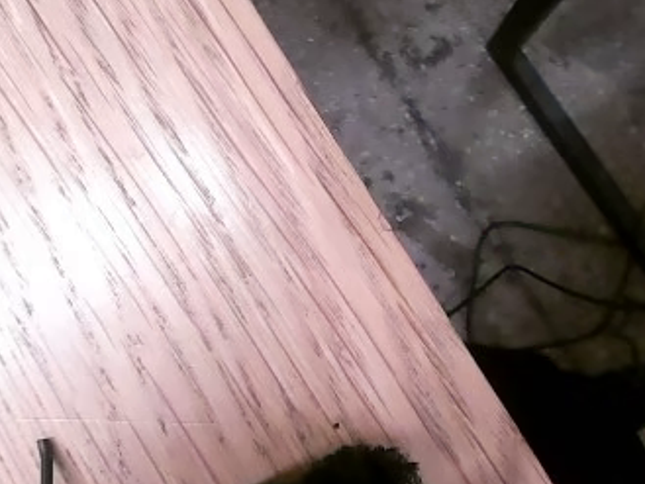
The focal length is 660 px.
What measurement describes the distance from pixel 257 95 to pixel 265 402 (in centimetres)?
4.6

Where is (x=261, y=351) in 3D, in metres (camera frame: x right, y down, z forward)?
(-0.009, 0.016, 0.098)

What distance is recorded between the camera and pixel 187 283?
3.83 inches

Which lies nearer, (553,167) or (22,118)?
(22,118)

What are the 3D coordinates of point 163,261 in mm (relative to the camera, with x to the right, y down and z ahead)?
(-24, 3, 97)

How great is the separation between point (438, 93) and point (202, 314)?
388 millimetres

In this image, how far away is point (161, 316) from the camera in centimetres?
9.7

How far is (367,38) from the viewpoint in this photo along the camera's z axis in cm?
45.5

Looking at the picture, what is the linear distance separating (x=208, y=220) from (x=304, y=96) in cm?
2.4

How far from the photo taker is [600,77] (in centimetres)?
45.5

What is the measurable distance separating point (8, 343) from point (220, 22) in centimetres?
5.8

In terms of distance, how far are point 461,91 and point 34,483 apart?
0.409 m

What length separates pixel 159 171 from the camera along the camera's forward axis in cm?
9.7

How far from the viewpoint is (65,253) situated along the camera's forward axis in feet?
0.316

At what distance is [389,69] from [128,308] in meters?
0.387

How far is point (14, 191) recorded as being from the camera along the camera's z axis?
0.096 m

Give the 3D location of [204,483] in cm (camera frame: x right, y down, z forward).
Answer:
(-1.7, 3.6, 9.7)

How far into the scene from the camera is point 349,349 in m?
0.099

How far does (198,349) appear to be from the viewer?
97 millimetres

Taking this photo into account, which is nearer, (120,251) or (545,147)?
(120,251)

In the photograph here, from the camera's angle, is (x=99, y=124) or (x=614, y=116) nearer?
(x=99, y=124)
